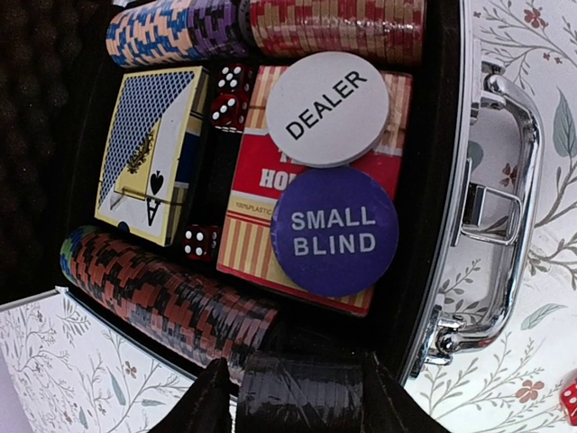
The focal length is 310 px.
Query: Checking: how far is pixel [193, 178] from my camera right now? (Unit: m) Just the number.
Result: 0.146
Query: does the camera sit more than 0.065 meters from pixel [350, 314]
Yes or no?
Result: yes
Query: Based on this photo, what's the distance between pixel [193, 178] and pixel [326, 175]? (Unit: m) Just the number.
Result: 0.072
Query: What distance is pixel [534, 332] from the camera at? (Unit: m) Just the number.
Result: 0.100
Query: Tell me the distance from the camera to pixel [326, 175]. (Unit: m) Just the number.
Result: 0.107
